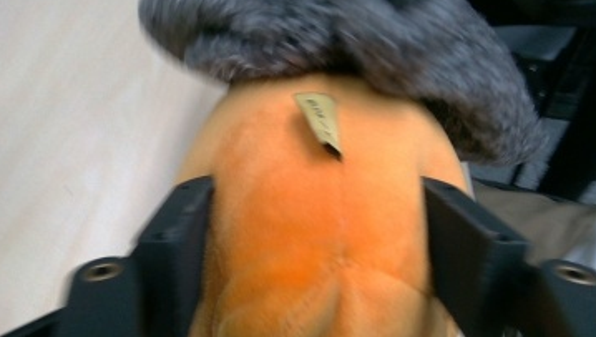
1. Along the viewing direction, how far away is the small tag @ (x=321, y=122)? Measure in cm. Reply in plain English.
From where the picture was taken, the small tag @ (x=321, y=122) is about 9 cm away.
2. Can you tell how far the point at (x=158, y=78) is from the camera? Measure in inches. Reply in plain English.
In this image, the depth of the point at (x=158, y=78) is roughly 11 in.
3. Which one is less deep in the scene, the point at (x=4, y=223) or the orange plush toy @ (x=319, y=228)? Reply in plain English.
Between the orange plush toy @ (x=319, y=228) and the point at (x=4, y=223), the nearer to the camera turns out to be the orange plush toy @ (x=319, y=228).
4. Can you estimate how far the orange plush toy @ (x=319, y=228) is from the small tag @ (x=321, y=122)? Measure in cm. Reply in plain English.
distance from the small tag @ (x=321, y=122) to the orange plush toy @ (x=319, y=228) is roughly 3 cm
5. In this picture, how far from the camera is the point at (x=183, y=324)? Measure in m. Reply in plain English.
The point at (x=183, y=324) lies at roughly 0.07 m from the camera.
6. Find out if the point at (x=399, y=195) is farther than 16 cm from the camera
nope
